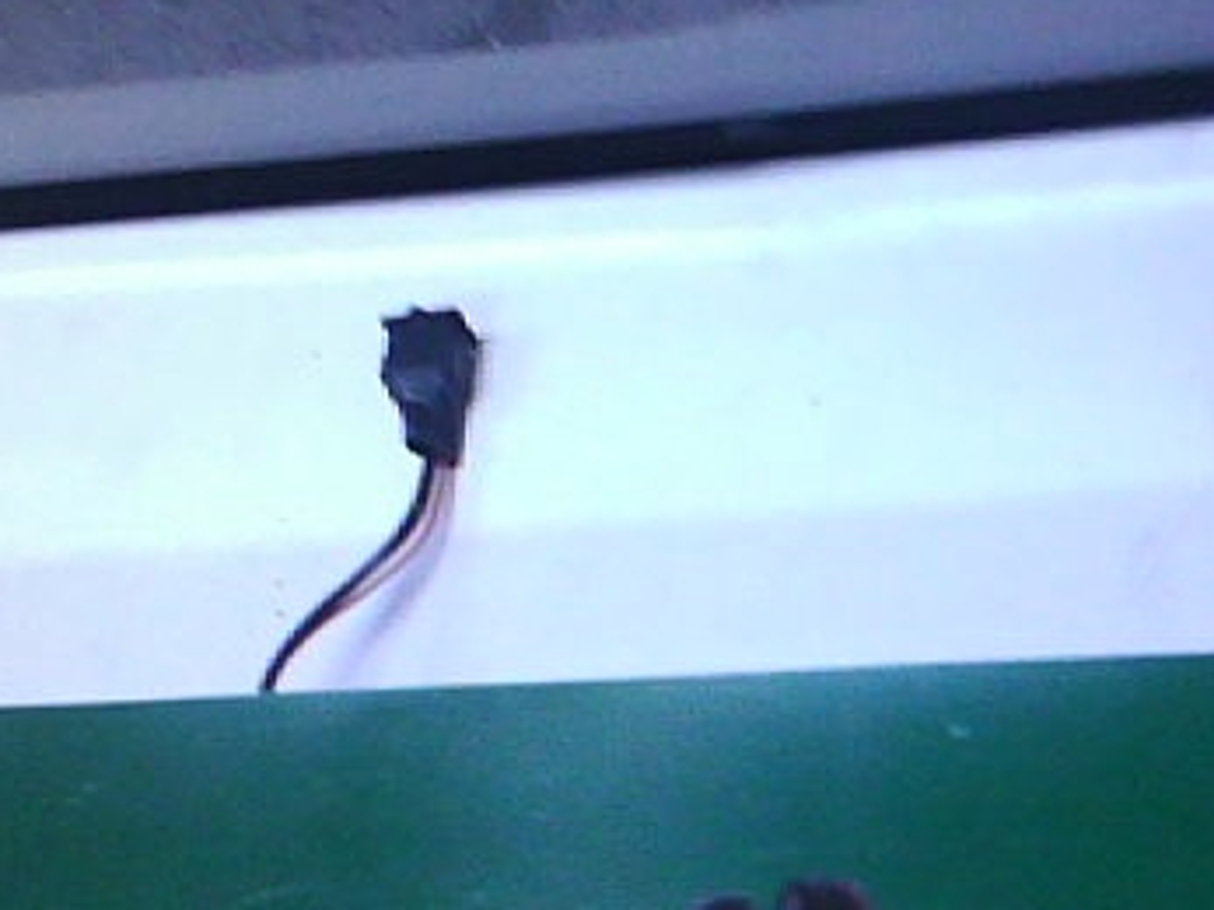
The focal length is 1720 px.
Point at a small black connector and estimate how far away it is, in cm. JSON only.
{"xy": [432, 358], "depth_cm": 42.1}
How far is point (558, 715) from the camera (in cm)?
30.0
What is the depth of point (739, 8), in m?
0.39
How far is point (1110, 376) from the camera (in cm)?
39.1
